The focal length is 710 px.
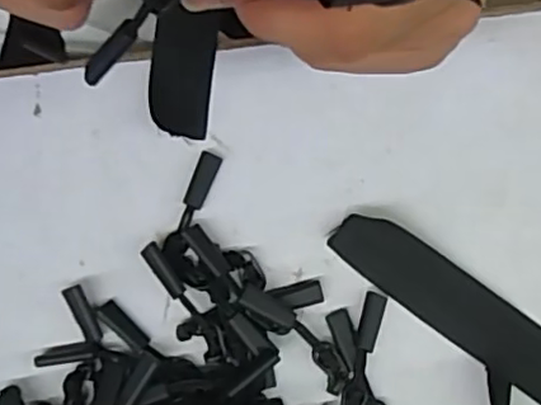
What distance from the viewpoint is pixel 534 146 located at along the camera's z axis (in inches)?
12.01

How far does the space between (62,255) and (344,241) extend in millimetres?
116

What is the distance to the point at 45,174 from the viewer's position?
0.294 metres

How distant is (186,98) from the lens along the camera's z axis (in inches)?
11.82

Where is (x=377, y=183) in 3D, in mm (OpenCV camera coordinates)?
(45, -8, 298)

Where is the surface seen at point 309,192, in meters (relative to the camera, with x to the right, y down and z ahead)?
(0.016, -0.004, 0.296)

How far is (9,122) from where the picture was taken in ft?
0.977

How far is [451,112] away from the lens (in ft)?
1.006

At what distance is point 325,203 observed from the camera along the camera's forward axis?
0.968ft

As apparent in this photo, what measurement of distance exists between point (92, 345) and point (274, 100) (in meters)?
0.126

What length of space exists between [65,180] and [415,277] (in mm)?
150

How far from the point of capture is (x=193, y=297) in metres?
0.280

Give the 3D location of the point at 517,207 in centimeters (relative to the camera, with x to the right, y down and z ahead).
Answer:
(10.2, 0.2, 29.8)

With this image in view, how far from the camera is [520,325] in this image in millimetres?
289

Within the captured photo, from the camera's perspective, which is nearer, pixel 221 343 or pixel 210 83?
pixel 221 343

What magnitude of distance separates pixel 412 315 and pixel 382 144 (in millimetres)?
72

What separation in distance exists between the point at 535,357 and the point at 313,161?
0.393ft

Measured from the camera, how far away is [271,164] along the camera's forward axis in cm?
29.8
